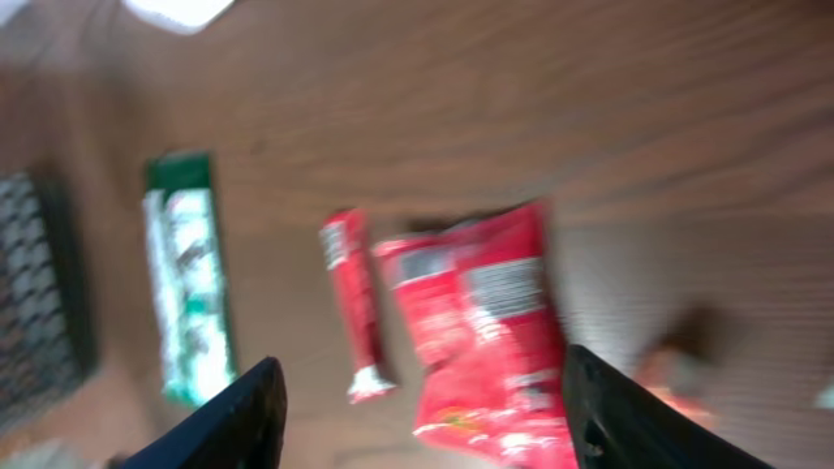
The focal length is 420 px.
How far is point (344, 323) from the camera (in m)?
0.365
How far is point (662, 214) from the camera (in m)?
0.221
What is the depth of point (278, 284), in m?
0.406
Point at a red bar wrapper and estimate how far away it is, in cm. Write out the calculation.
Pixel: (343, 232)
Edge pixels: (338, 212), (372, 396)
Span in the image = √((372 − 338)² + (396 − 212)²) = 187 px
Actual span ≈ 15.9 cm
Depth = focal length × actual span ÷ span in the image = 420 × 15.9 ÷ 187 = 35.7 cm
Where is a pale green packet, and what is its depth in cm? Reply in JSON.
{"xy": [180, 227], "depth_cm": 45.8}
